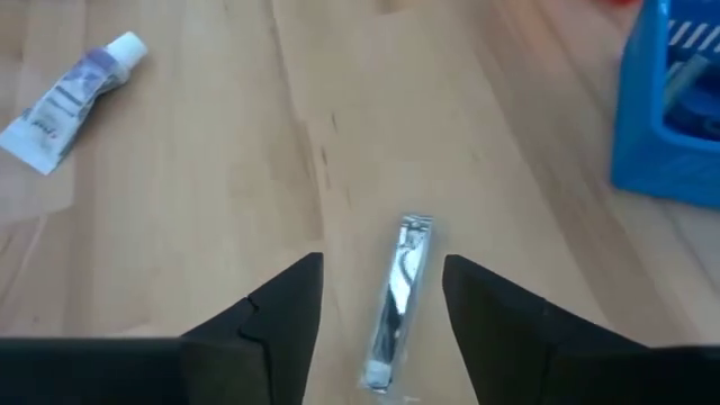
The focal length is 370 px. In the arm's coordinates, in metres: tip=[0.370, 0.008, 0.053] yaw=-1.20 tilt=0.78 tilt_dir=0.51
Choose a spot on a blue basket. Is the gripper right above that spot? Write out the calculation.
Blue basket: pixel (666, 161)
Going straight down, the gripper lands at: (397, 296)
Error right in the picture ≈ 0.104 m
Error up in the picture ≈ 0.043 m
Picture right, in the arm's axes = (cos(yaw), sin(yaw)) = (cos(-1.20), sin(-1.20)) = (0.362, -0.932)
Picture up, in the arm's axes = (-sin(yaw), cos(yaw)) = (0.932, 0.362)
Move = error right × picture right + error up × picture up = 0.104 × (0.362, -0.932) + 0.043 × (0.932, 0.362) = (0.078, -0.081) m
New position = tip + move = (0.370, 0.008) + (0.078, -0.081) = (0.448, -0.073) m
Distance to move = √(0.078² + (-0.081)²) = 0.112 m
Lined up (within 0.02 m)? 0.112 ≥ 0.02, so no
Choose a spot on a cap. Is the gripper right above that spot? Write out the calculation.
Cap: pixel (126, 48)
Going straight down, the gripper lands at: (397, 296)
Error right in the picture ≈ -0.165 m
Error up in the picture ≈ 0.153 m
Picture right, in the arm's axes = (cos(yaw), sin(yaw)) = (cos(-1.20), sin(-1.20)) = (0.362, -0.932)
Picture up, in the arm's axes = (-sin(yaw), cos(yaw)) = (0.932, 0.362)
Move = error right × picture right + error up × picture up = -0.165 × (0.362, -0.932) + 0.153 × (0.932, 0.362) = (0.083, 0.209) m
New position = tip + move = (0.370, 0.008) + (0.083, 0.209) = (0.453, 0.217) m
Distance to move = √(0.083² + 0.209²) = 0.225 m
Lined up (within 0.02 m)? 0.225 ≥ 0.02, so no
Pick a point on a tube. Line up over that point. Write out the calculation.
Tube: pixel (38, 135)
Going straight down, the gripper lands at: (397, 296)
Error right in the picture ≈ -0.210 m
Error up in the picture ≈ 0.095 m
Picture right, in the arm's axes = (cos(yaw), sin(yaw)) = (cos(-1.20), sin(-1.20)) = (0.362, -0.932)
Picture up, in the arm's axes = (-sin(yaw), cos(yaw)) = (0.932, 0.362)
Move = error right × picture right + error up × picture up = -0.210 × (0.362, -0.932) + 0.095 × (0.932, 0.362) = (0.013, 0.230) m
New position = tip + move = (0.370, 0.008) + (0.013, 0.230) = (0.383, 0.238) m
Distance to move = √(0.013² + 0.230²) = 0.230 m
Lined up already (within 0.02 m)? 0.230 ≥ 0.02, so no
